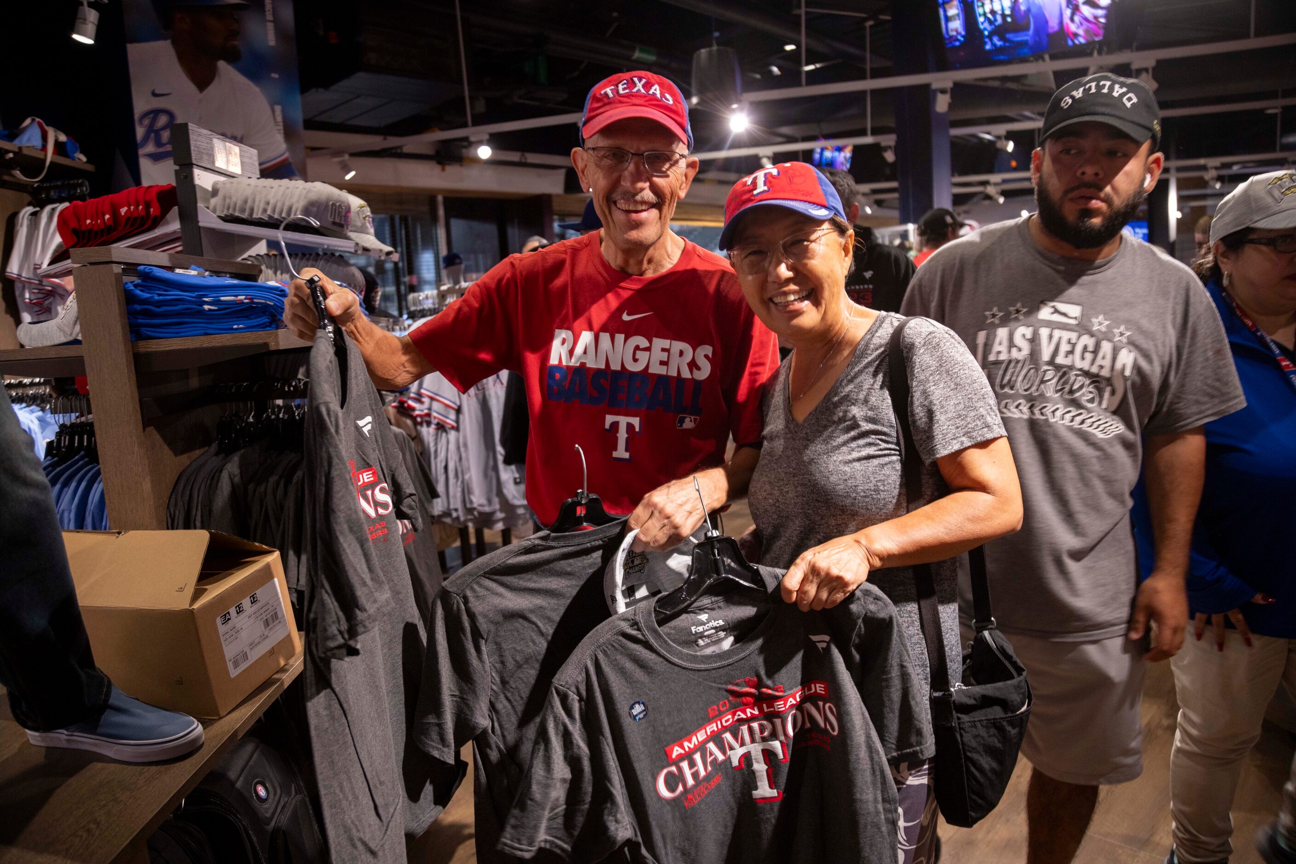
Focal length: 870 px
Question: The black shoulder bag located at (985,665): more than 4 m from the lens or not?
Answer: no

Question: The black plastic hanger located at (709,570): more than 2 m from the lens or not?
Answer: no

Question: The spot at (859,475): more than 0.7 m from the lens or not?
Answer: yes

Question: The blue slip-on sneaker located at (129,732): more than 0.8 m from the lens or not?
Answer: yes

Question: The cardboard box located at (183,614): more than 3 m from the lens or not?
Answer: no

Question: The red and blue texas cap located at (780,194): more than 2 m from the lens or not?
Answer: no

